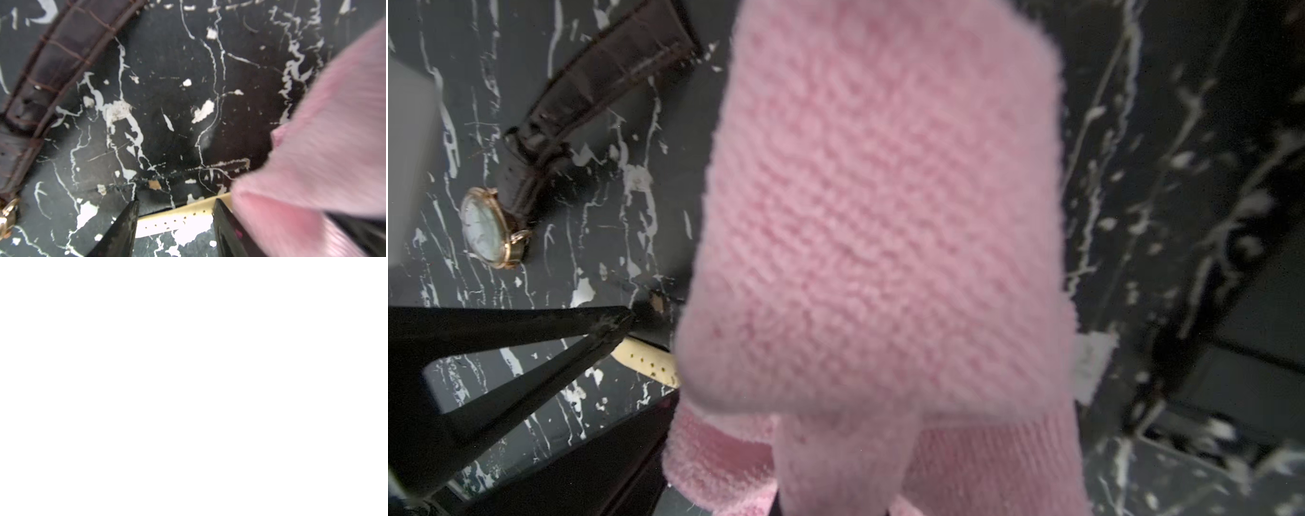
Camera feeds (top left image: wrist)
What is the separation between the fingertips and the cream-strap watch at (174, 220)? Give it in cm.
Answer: approx 0.8cm
